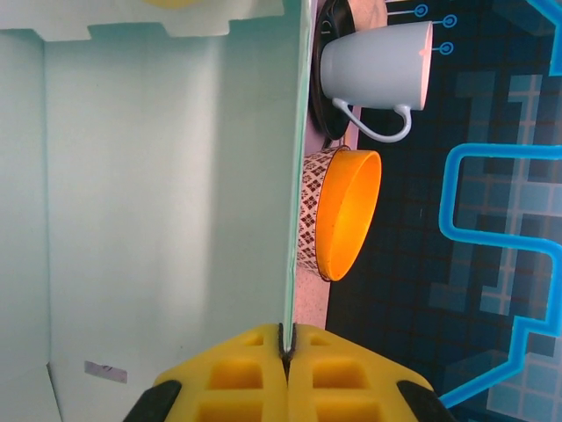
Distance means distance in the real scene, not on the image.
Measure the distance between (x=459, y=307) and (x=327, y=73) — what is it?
0.353m

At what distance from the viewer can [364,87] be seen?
13.57 inches

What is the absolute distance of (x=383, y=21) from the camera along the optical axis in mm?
480

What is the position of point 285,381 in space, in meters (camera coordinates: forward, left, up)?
(0.062, -0.001, -0.031)

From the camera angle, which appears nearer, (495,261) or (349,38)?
(349,38)

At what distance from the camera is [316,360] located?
0.227 ft

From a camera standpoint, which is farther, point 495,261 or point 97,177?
point 495,261

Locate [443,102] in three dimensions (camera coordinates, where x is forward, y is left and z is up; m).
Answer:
(0.472, -0.223, 0.155)

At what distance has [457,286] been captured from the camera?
1.533 ft

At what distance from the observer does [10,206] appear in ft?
0.405

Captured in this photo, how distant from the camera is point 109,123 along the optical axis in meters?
0.130

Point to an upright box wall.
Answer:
[167, 193]

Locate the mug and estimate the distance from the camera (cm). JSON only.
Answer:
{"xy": [378, 57], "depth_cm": 32.7}

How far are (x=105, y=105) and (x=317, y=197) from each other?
148 millimetres

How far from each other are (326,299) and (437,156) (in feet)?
0.859

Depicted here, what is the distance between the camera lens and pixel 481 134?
0.454 meters

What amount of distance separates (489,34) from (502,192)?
0.687 feet

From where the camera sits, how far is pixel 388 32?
32.7 centimetres
